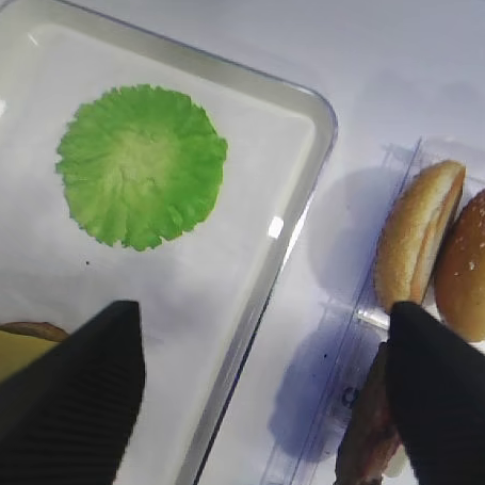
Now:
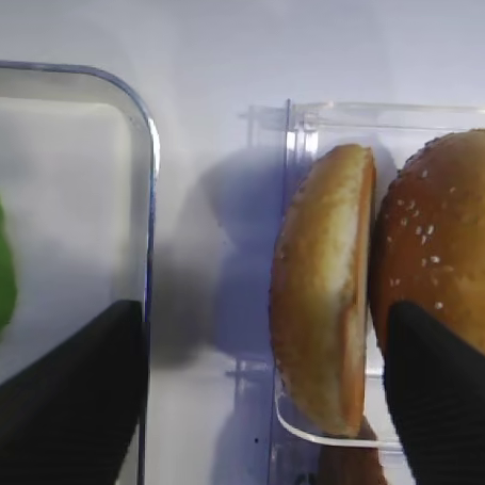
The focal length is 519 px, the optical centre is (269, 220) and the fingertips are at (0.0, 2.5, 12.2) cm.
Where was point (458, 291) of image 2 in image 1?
out of view
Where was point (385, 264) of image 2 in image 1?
[455, 232]
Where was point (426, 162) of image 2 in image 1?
out of view
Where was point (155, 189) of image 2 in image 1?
[323, 165]
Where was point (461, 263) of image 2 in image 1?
out of view
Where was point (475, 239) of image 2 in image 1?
out of view
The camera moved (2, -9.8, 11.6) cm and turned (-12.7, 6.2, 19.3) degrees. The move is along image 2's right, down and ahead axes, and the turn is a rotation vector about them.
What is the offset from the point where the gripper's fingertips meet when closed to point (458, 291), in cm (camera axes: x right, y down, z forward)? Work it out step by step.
Match in image 1: out of view, so can't triangulate
Depth ≈ 13.7 cm
Right of the camera = (x − centre x) × depth / focal length = (458 − 269) × 13.7 / 519 = 5.0 cm
Down from the camera = (y − centre y) × depth / focal length = (291 − 220) × 13.7 / 519 = 1.9 cm
Offset = (right, down, depth) − fingertips = (5.0, 1.9, 13.7) − (0.0, 2.5, 12.2) = (5.0, -0.6, 1.5) cm
Would the fingertips close on that exact spot? no
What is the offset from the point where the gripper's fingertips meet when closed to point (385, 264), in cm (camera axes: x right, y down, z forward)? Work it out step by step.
Match in image 1: (455, 232)
Lens distortion: small
Without the rotation = (455, 232) rotated by (12.7, -6.2, -19.3) degrees = (374, 66)
Parallax in y = 66 − 264 = -198 px
Pixels from centre = 66 − 220 = -154 px
Depth = (focal length × move down − pixels from centre × move ahead) / parallax = (519 × (-9.8) − (-154) × 11.6) / (-198) = (-5086.2 − (-1786.4)) / (-198) = -3299.8 / (-198) = 16.7 cm
Right of the camera = (x − centre x) × depth / focal length = (385 − 269) × 16.7 / 519 = 3.7 cm
Down from the camera = (y − centre y) × depth / focal length = (264 − 220) × 16.7 / 519 = 1.4 cm
Offset = (right, down, depth) − fingertips = (3.7, 1.4, 16.7) − (0.0, 2.5, 12.2) = (3.7, -1.1, 4.5) cm
Would the fingertips close on that exact spot? no
